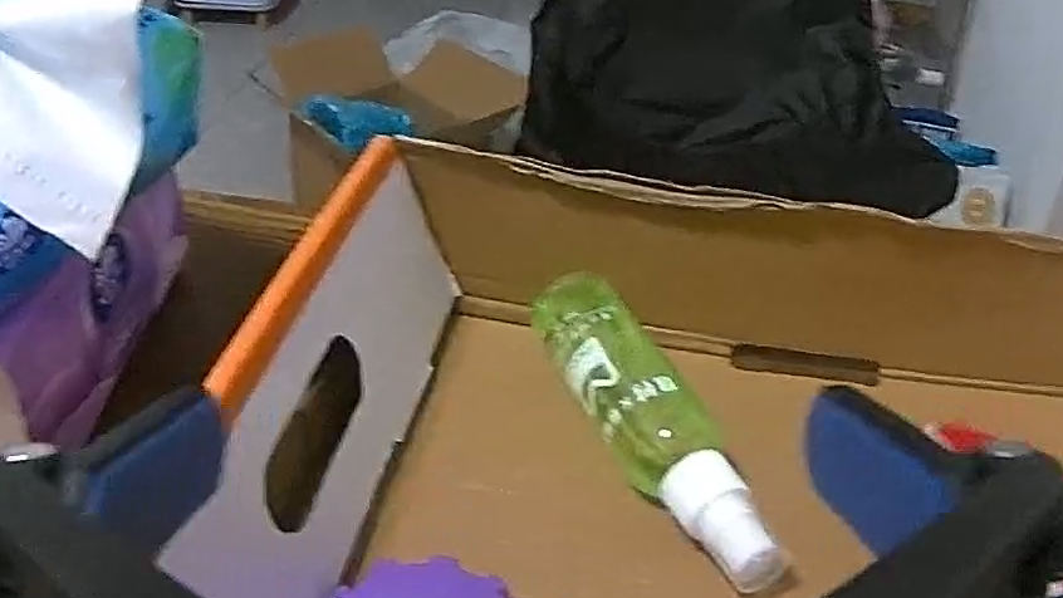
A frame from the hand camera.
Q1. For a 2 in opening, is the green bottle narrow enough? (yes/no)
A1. yes

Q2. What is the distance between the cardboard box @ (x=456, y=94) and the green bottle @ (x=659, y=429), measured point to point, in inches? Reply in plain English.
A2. In the real scene, the cardboard box @ (x=456, y=94) and the green bottle @ (x=659, y=429) are separated by 56.8 in, point to point.

